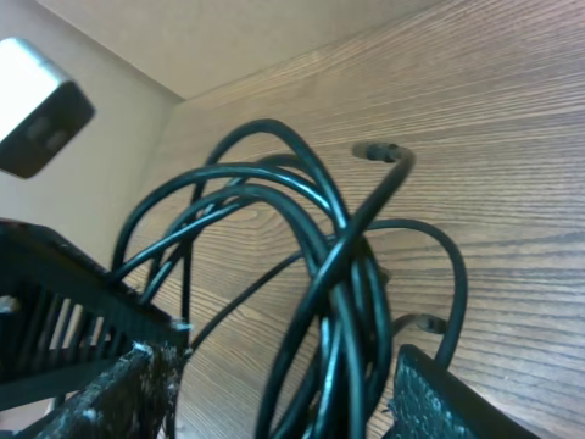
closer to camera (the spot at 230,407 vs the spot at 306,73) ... spot at 230,407
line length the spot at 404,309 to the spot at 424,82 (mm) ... 234
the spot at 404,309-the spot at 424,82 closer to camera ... spot at 404,309
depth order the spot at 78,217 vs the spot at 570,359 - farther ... spot at 78,217
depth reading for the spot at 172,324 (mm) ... 159
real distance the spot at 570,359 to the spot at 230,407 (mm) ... 333
